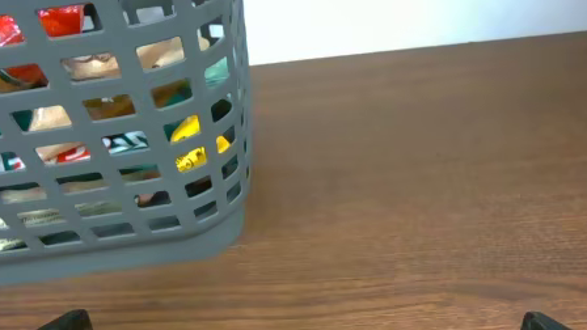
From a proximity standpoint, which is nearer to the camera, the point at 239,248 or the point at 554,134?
the point at 239,248

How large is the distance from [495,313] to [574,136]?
22.8 cm

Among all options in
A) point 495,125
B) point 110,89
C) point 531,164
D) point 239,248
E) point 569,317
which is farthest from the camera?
point 495,125

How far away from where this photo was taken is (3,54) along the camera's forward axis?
198 millimetres

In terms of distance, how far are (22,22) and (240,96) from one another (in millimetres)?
125

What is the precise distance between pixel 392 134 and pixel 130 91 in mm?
283

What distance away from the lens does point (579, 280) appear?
0.270m

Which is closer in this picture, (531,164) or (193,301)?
(193,301)

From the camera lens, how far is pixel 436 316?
26.3 centimetres

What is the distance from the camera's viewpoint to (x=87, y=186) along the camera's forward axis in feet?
0.866

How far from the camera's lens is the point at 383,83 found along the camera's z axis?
52.5 cm

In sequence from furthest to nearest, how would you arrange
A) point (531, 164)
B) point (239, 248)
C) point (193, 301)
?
point (531, 164) → point (239, 248) → point (193, 301)

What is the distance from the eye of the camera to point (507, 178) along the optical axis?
0.358m

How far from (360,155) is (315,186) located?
61 millimetres

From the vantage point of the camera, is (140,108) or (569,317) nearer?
(140,108)

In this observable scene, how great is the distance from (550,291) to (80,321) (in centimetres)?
28.0

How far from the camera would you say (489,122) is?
0.429 m

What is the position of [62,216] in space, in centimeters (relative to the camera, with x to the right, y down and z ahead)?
(-14.8, 3.3, 27.5)

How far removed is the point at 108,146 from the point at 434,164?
0.273 metres

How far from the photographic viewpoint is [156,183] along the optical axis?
261mm

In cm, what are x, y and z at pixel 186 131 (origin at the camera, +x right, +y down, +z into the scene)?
(-6.3, -2.0, 25.4)

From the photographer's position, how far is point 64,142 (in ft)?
0.760

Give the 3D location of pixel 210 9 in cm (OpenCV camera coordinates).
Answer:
(-4.3, -8.2, 22.7)
